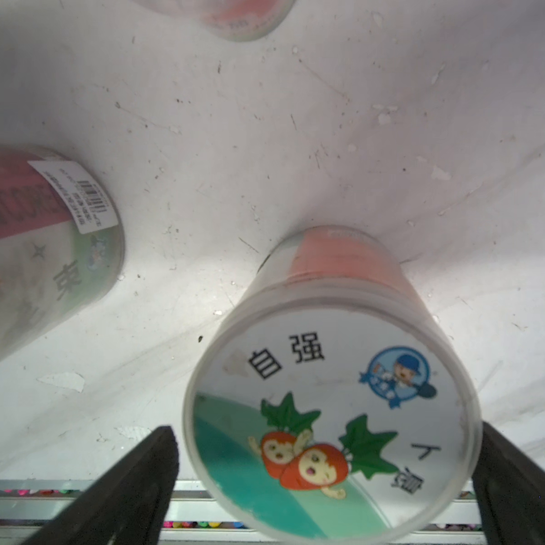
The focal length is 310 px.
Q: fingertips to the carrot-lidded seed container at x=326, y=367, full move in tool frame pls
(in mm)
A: 1 mm to the right, then 33 mm up, then 5 mm back.
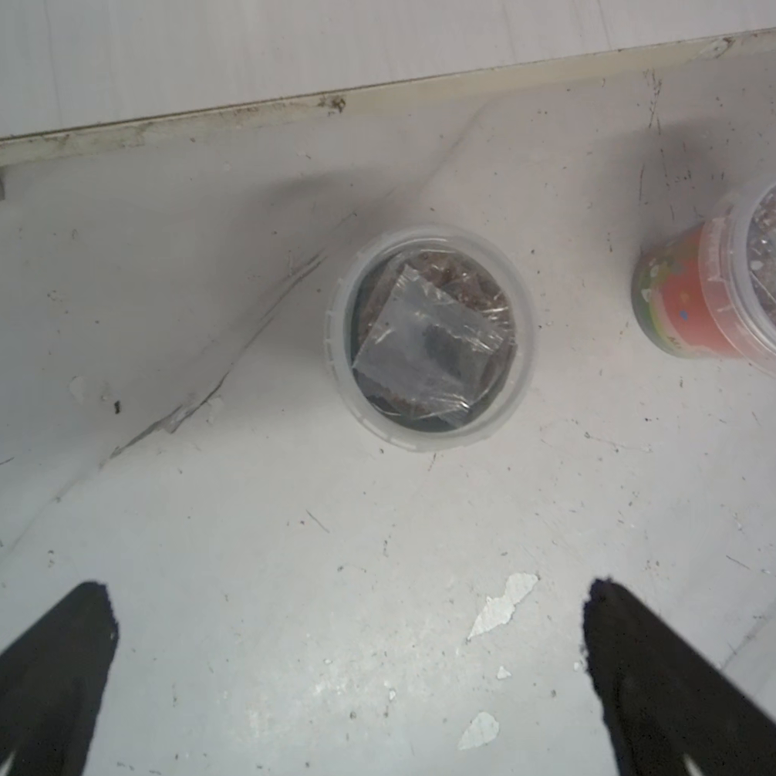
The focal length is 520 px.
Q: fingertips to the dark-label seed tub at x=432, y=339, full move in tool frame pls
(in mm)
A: 25 mm to the right, then 5 mm up, then 87 mm forward.
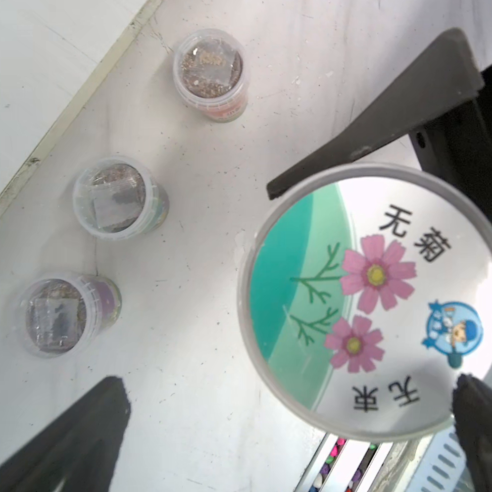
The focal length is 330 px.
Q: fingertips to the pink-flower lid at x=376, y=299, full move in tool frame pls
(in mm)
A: 25 mm to the right, then 19 mm up, then 16 mm forward.
